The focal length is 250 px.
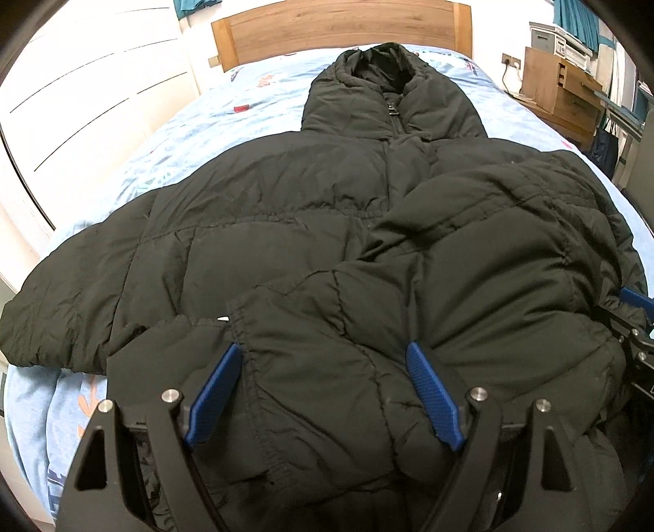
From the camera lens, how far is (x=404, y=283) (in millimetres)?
121

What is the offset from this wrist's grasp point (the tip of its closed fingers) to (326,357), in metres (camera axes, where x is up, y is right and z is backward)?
(0.001, 0.001, 0.029)

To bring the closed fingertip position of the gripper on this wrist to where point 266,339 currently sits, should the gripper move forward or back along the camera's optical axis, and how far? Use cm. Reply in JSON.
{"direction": "back", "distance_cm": 2.3}

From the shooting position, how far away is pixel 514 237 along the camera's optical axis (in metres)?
0.093

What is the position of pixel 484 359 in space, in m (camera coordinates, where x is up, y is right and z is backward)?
(-0.037, 0.071, -0.090)

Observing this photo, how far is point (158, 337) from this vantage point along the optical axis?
115 mm

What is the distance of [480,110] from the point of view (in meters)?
0.417

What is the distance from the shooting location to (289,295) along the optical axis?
4.78 inches

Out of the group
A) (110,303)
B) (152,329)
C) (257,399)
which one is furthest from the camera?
(110,303)

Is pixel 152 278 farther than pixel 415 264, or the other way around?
pixel 152 278

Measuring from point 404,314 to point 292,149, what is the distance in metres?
0.187

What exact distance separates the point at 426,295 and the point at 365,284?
3.0 cm

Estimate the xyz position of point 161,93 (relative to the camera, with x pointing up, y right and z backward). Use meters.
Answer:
(1.059, -0.942, -0.928)

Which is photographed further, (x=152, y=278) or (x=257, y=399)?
(x=152, y=278)

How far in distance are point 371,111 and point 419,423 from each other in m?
0.312

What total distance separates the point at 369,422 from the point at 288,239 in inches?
4.78

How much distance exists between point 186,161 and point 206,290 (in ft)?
1.199

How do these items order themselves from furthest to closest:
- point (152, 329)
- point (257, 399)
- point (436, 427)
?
1. point (152, 329)
2. point (257, 399)
3. point (436, 427)

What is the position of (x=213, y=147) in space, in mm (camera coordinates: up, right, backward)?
(236, -202, -386)

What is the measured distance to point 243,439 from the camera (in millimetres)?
83

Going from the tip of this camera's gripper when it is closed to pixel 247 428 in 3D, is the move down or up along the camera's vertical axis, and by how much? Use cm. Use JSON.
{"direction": "down", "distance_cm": 2.8}

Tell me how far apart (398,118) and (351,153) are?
0.381ft

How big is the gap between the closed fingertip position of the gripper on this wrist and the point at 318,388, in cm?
3.8

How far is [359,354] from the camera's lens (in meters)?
0.106

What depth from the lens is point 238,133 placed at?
1.327ft

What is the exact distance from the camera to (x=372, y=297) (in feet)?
0.389
